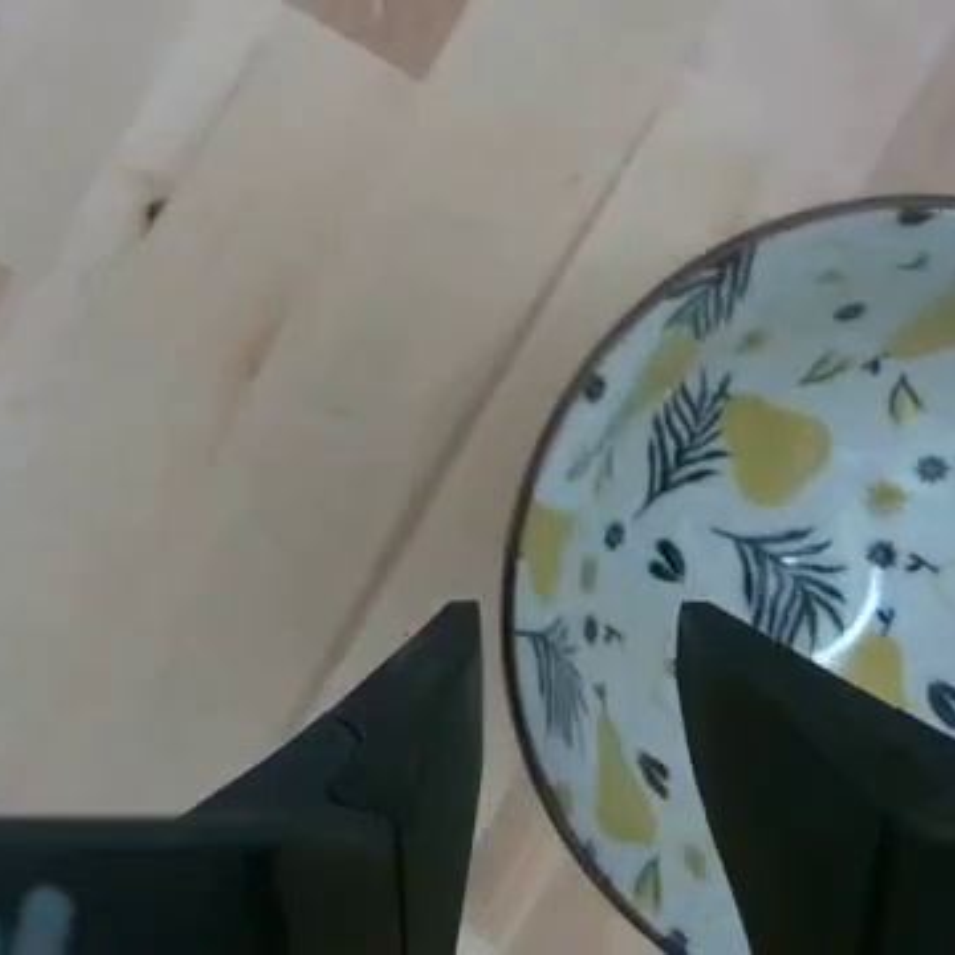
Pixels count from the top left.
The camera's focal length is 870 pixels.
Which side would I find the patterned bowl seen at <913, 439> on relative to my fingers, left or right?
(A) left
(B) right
B
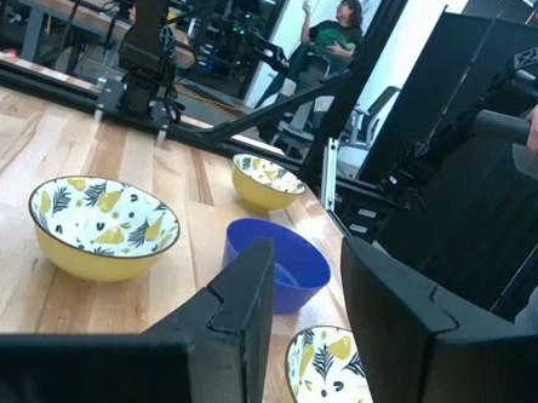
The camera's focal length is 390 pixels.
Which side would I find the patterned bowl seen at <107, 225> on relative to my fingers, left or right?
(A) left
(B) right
A
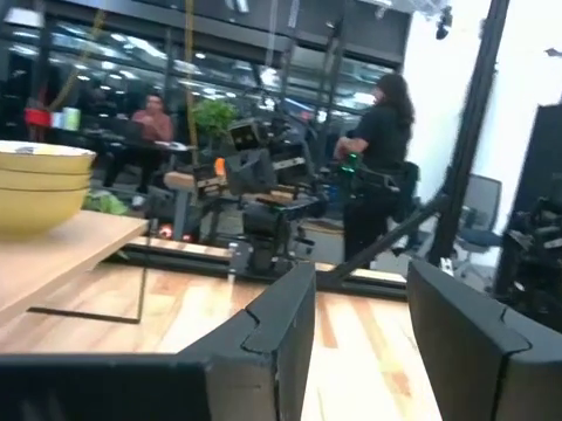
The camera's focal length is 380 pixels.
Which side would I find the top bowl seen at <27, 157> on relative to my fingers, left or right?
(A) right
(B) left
B
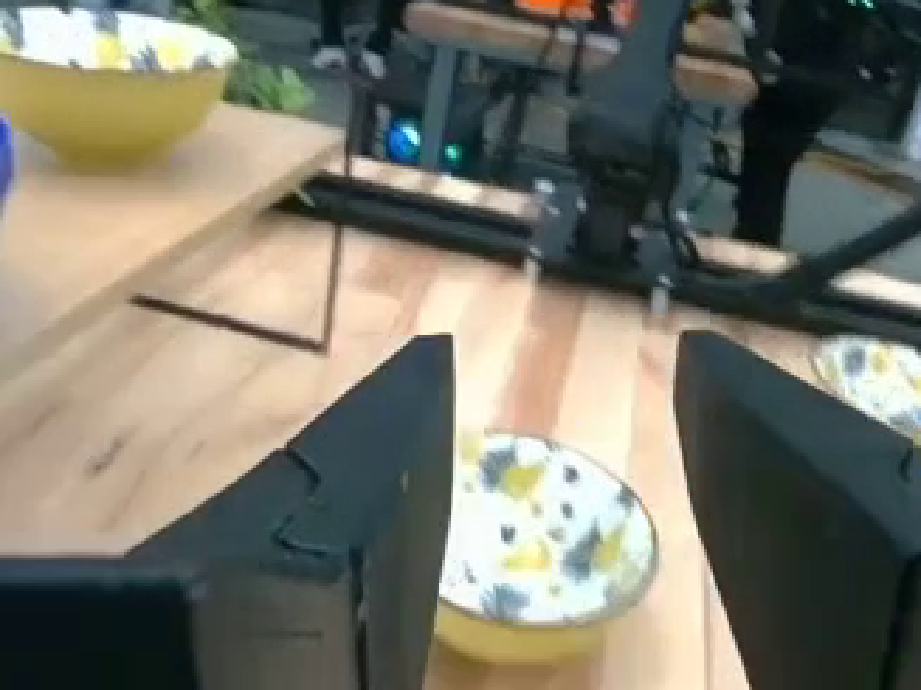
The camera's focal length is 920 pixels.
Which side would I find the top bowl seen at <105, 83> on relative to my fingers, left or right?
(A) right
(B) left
B
